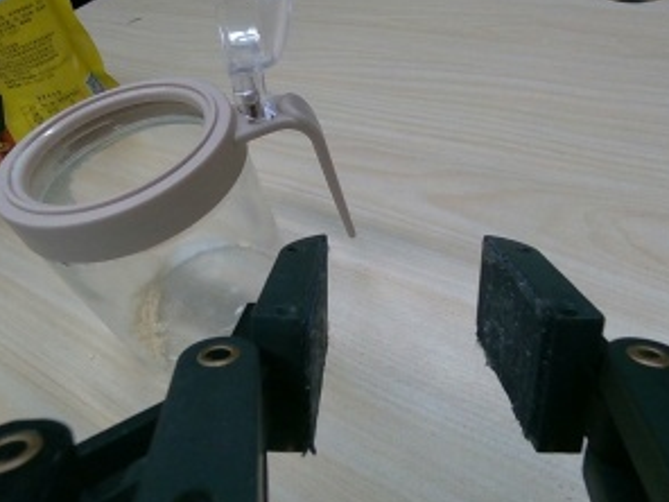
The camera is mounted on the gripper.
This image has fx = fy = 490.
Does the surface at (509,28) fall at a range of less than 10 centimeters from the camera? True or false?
false
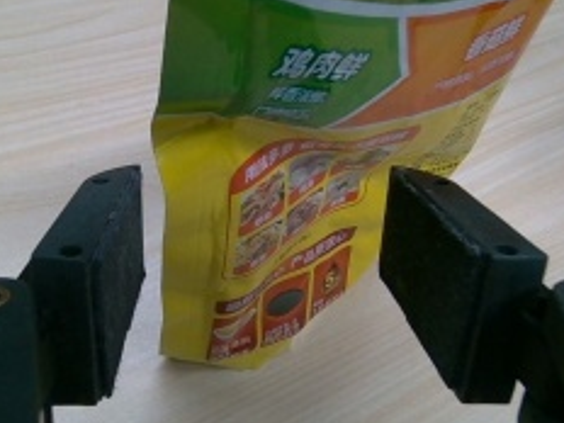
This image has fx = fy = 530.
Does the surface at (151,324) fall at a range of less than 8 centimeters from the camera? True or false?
false
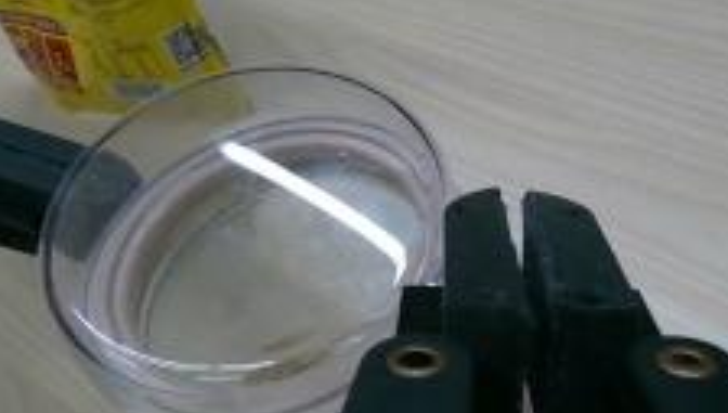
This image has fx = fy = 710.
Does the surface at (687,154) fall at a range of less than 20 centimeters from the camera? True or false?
false
